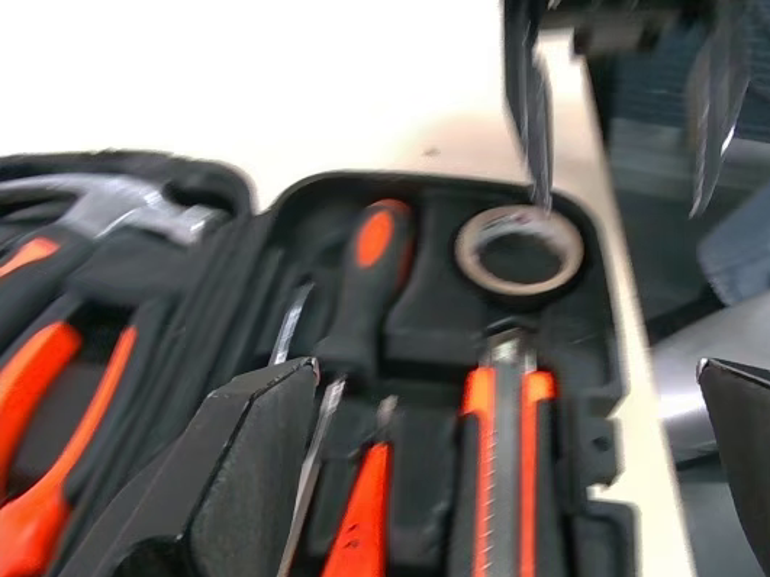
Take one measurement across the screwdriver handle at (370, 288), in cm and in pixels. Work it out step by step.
Actual size ≈ 2.2 cm
Opposite edges: (341, 279), (395, 296)
Size in pixels = √((395 − 341)² + (296 − 279)²) = 57 px
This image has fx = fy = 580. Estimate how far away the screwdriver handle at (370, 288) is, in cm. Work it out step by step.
Distance from the camera = focal length × actual size ÷ size in pixels = 580 × 2.2 ÷ 57 = 22.4 cm
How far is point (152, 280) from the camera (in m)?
0.22
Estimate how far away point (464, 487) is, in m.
0.17
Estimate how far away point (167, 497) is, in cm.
6.2
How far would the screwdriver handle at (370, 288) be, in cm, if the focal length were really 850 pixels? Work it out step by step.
Distance from the camera = focal length × actual size ÷ size in pixels = 850 × 2.2 ÷ 57 = 32.8 cm
